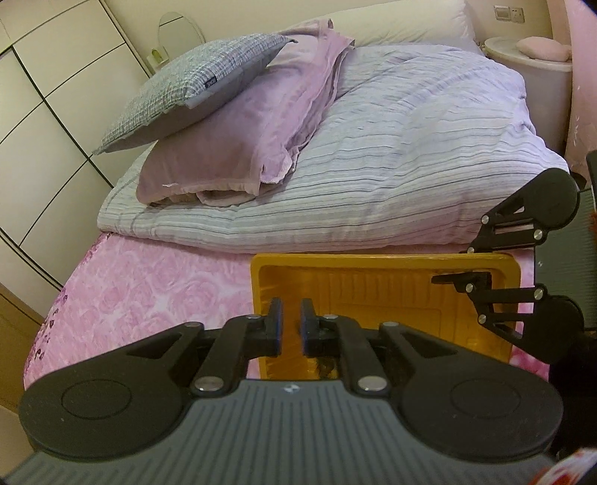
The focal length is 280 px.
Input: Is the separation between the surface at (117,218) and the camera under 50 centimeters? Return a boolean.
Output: false
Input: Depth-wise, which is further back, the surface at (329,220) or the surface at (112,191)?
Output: The surface at (112,191) lies farther out.
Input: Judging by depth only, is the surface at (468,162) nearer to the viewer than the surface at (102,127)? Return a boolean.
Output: true
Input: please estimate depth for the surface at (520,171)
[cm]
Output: 25.4 centimeters, roughly.
